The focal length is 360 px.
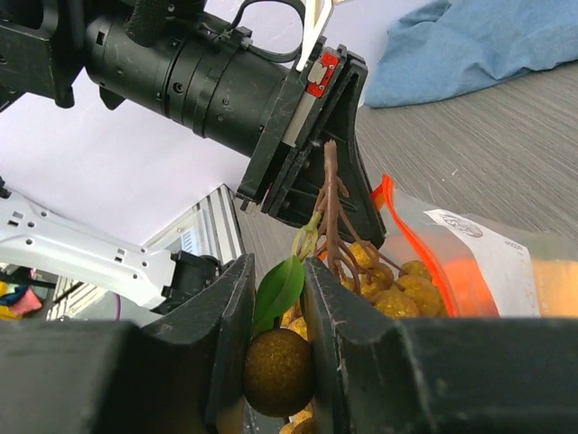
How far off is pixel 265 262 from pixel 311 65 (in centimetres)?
43.5

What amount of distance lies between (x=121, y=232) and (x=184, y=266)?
0.410m

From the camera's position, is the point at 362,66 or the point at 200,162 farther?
the point at 200,162

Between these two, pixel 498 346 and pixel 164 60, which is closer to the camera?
pixel 498 346

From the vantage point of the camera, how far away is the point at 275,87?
0.187 m

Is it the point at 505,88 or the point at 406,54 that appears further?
the point at 406,54

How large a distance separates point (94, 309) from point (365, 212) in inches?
30.18

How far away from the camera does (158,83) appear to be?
0.187m

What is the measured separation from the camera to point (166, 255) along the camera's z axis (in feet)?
1.437

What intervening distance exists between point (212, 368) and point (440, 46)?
25.40 inches

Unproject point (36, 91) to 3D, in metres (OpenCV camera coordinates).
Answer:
(-0.131, -0.068, 0.185)

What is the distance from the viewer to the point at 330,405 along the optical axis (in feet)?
0.234

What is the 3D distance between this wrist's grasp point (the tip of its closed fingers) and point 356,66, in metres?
0.102

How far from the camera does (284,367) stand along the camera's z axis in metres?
0.107

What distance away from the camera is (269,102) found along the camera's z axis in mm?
187

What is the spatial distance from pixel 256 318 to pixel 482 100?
1.712ft

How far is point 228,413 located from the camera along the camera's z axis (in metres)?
0.081

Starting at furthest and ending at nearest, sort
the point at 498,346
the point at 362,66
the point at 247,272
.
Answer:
the point at 362,66 → the point at 247,272 → the point at 498,346

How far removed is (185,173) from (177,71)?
0.559 m

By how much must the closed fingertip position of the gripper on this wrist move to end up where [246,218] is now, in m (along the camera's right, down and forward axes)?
(-0.069, -0.023, 0.515)

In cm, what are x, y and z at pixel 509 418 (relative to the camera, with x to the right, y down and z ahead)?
(1.9, 1.6, 2.9)

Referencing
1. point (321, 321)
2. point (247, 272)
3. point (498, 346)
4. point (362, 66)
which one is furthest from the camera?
point (362, 66)

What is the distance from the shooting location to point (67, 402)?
3.0 cm

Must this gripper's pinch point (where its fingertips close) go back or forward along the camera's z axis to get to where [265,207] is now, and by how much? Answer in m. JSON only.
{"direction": "forward", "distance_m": 0.066}

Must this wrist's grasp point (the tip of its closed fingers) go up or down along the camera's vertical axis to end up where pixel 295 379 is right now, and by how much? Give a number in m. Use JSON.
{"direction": "down", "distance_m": 0.029}

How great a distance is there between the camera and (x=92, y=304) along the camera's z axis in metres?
0.811

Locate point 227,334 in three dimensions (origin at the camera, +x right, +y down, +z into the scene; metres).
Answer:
(-0.013, 0.025, 0.078)
